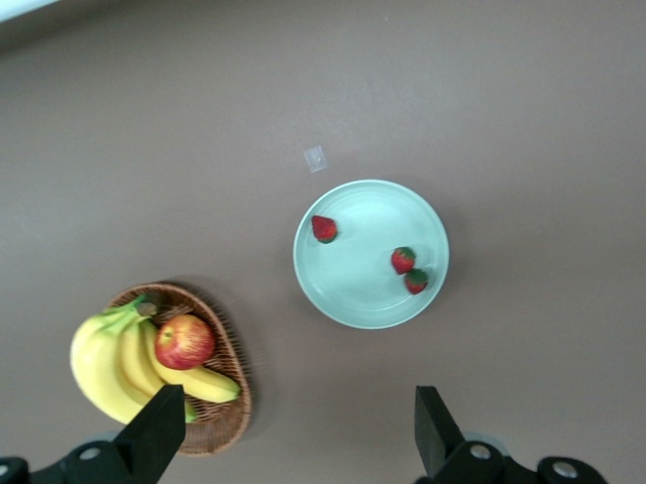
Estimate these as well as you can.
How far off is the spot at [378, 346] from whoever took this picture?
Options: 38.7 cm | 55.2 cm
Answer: 55.2 cm
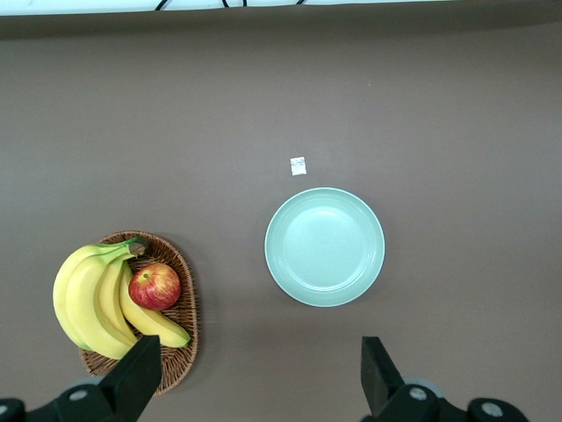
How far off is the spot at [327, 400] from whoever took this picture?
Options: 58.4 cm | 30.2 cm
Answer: 58.4 cm
